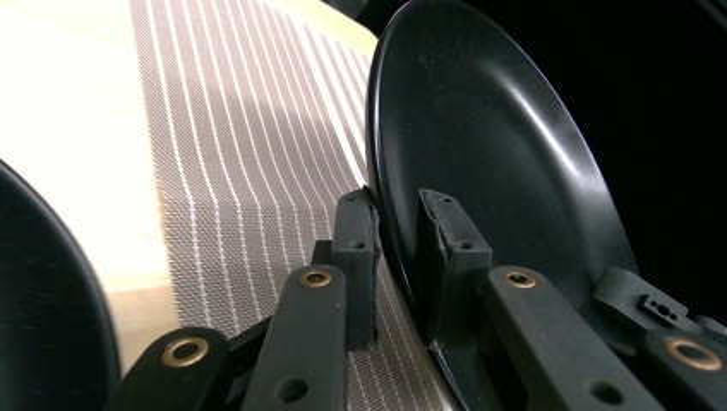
What is the distance between the camera and point [150, 214]?
Answer:
Close to 17.2 centimeters.
Find the depth of the mat seen at [240, 154].
Answer:
About 22.9 centimeters from the camera.
Give me the range from the camera to the plate seen at [499, 144].
Answer:
That's 20.5 centimeters.
Checking: how far is point [287, 81] from my camera right now?
Answer:
It's 30.6 centimeters away.
How much distance lies between the mat seen at [240, 154] and the plate seen at [499, 144], point to point?
Answer:
About 15.3 centimeters, straight-line.
